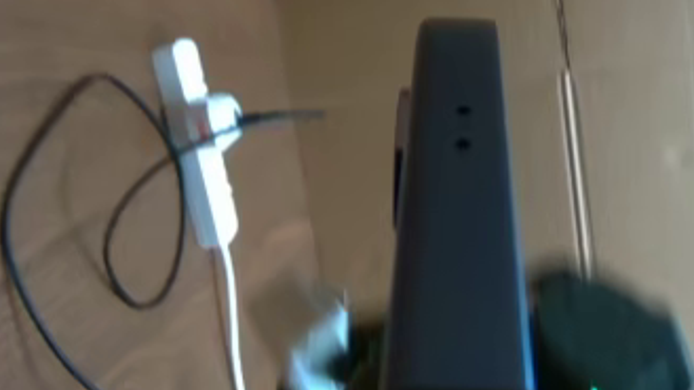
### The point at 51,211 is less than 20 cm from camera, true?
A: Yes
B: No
B: No

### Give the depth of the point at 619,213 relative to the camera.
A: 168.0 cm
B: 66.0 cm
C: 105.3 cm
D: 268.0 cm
C: 105.3 cm

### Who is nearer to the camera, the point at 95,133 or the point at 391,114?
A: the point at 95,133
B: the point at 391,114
A: the point at 95,133

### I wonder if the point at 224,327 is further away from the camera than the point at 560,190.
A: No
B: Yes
A: No

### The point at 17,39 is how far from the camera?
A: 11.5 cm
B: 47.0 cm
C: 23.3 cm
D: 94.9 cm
B: 47.0 cm

